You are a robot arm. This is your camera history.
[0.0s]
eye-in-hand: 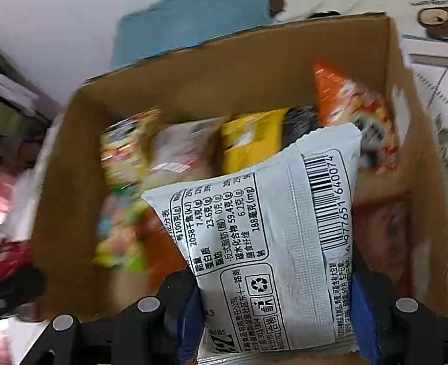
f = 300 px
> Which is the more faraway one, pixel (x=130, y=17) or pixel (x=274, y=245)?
pixel (x=130, y=17)
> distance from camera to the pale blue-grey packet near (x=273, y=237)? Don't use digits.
one hundred millimetres
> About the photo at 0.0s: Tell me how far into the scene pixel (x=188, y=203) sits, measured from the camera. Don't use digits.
one hundred ten millimetres
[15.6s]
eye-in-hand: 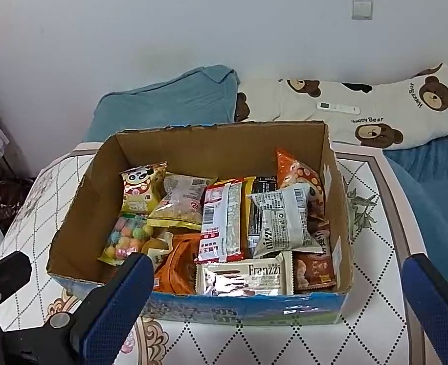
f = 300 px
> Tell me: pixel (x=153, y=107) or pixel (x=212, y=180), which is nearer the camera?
pixel (x=212, y=180)
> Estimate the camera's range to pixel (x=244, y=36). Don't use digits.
one thousand forty millimetres
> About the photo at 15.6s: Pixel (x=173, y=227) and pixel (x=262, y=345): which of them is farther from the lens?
pixel (x=173, y=227)
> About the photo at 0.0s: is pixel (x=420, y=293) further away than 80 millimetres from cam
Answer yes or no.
yes
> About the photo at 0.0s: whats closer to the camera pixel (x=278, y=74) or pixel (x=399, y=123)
pixel (x=399, y=123)
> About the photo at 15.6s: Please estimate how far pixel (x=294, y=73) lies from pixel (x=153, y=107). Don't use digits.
five hundred seventy-eight millimetres
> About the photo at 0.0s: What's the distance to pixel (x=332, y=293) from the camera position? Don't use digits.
ninety-seven millimetres
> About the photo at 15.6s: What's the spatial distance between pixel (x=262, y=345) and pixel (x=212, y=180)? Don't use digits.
two hundred eighty-two millimetres
